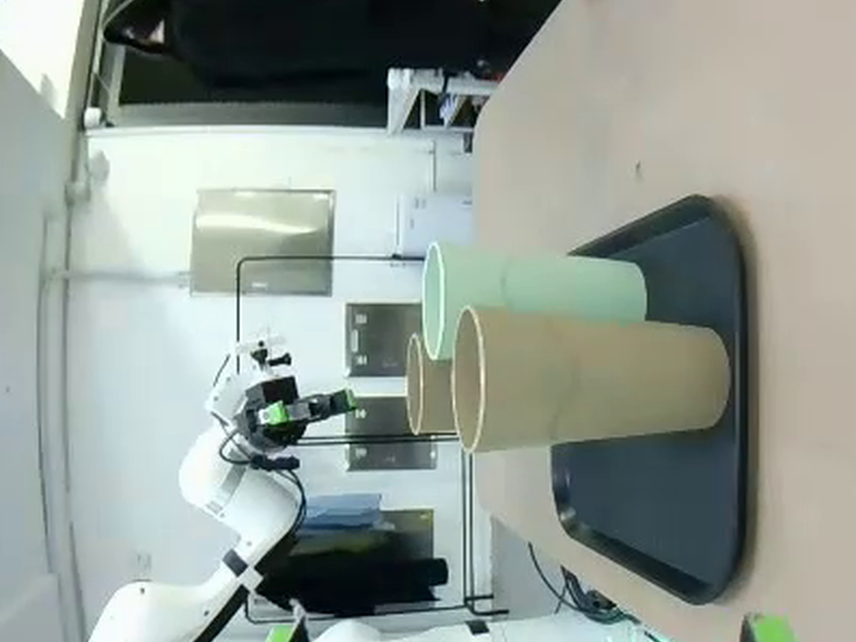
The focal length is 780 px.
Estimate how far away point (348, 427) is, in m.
4.198
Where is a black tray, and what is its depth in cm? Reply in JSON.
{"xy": [658, 503], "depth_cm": 55.6}
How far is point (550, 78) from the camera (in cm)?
78.8
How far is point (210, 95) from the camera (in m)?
4.091
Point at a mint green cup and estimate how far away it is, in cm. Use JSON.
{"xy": [466, 276], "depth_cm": 52.7}
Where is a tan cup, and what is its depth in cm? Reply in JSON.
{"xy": [537, 378], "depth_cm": 42.2}
